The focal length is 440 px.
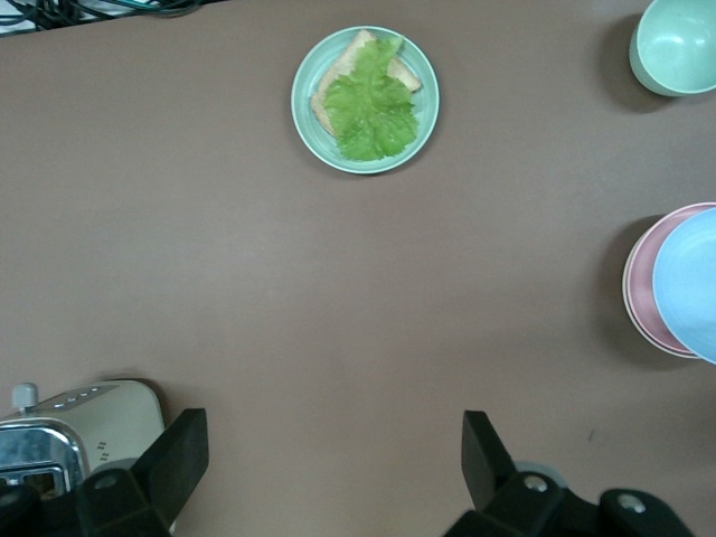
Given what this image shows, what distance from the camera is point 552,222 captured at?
603mm

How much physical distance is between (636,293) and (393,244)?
33.5cm

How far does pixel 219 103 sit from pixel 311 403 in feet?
1.475

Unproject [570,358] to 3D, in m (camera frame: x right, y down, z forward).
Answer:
(0.292, 0.120, 0.605)

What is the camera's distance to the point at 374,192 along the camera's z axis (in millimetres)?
612

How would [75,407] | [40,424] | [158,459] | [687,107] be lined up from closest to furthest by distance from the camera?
[158,459]
[40,424]
[75,407]
[687,107]

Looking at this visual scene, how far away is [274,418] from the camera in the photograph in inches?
24.49

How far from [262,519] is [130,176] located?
53.5cm

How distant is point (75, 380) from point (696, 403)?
0.890 metres

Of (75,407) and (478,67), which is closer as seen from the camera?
(75,407)

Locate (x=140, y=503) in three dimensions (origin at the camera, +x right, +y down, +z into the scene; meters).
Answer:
(-0.047, 0.049, 0.092)

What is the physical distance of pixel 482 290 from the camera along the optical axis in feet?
1.994

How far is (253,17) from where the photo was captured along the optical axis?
0.616m

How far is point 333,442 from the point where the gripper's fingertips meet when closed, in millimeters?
490

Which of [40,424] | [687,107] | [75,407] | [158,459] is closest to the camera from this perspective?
[158,459]

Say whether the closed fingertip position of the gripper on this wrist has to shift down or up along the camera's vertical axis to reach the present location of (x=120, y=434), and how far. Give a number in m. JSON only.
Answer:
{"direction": "down", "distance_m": 0.135}

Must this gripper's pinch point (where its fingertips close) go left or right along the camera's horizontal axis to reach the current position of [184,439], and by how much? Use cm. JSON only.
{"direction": "left", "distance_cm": 4.4}

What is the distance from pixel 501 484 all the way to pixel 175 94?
67.2cm

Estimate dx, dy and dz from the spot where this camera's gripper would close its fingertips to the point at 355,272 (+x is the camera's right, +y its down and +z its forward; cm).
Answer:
(0.1, -6.4, 45.0)

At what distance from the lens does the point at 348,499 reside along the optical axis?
62.0cm

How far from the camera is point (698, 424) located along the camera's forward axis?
599 mm

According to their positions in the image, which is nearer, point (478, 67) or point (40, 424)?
point (40, 424)

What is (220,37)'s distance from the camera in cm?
61.8

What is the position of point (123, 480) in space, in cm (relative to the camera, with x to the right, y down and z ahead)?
(-5.9, 5.1, 10.6)

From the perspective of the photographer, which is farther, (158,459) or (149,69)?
(149,69)

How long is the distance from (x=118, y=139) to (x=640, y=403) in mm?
836

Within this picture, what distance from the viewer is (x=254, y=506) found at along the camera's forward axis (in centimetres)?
62.6
